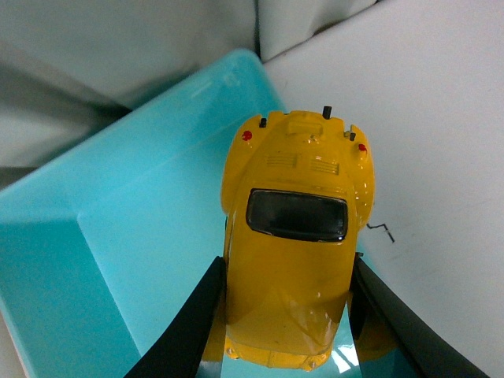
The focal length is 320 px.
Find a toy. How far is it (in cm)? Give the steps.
Position in the image: (298, 192)
Edges: (225, 230), (356, 242)
Size in the image = √((356 - 225)² + (242 - 230)²) = 132 px
Real size ≈ 3.5 cm
Distance = focal length × real size / size in the image = 320 × 3.5 / 132 = 8.5 cm
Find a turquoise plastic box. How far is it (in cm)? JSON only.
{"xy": [113, 230], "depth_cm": 31.8}
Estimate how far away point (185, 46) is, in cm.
20.1
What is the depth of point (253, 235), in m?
0.082
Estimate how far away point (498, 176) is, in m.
0.278
